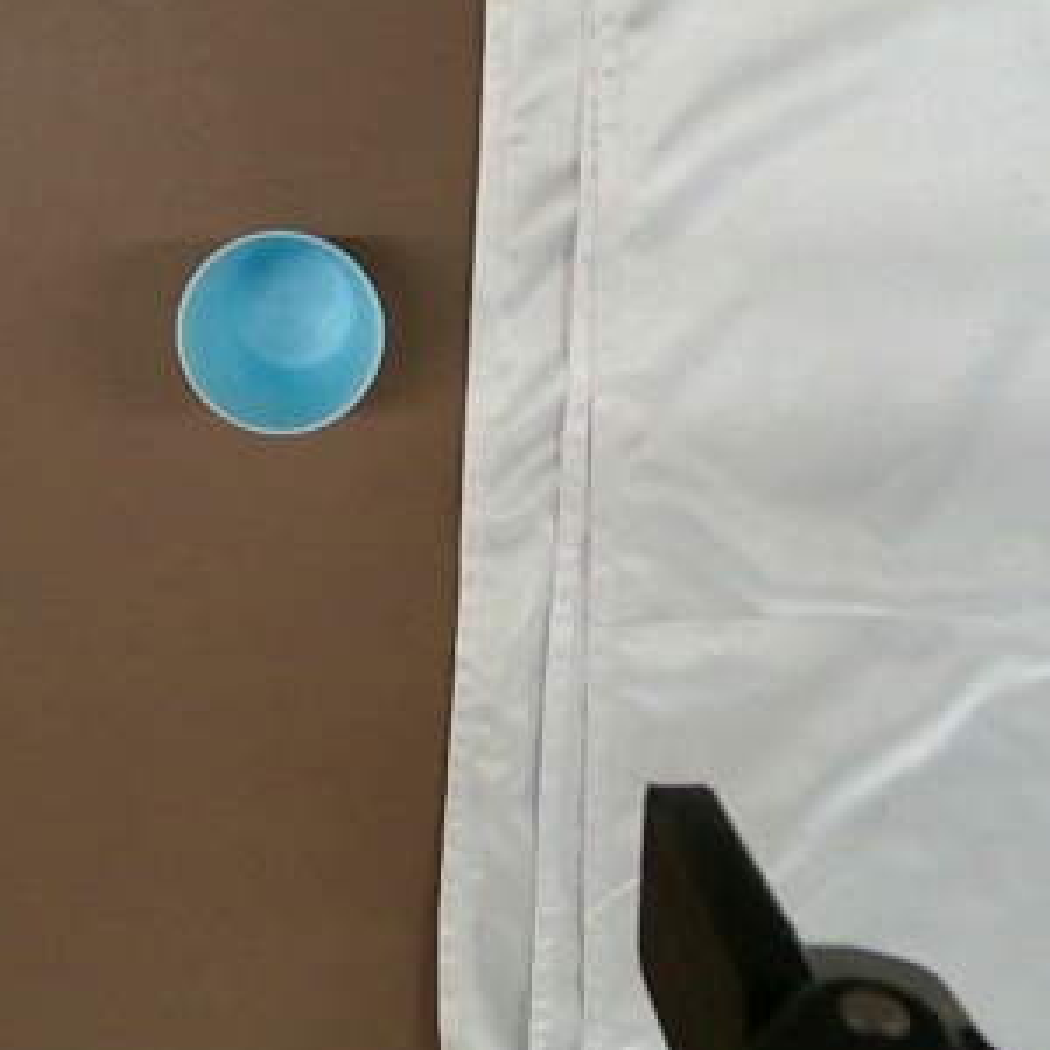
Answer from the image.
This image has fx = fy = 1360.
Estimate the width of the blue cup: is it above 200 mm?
no
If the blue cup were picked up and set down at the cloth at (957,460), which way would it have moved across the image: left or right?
right
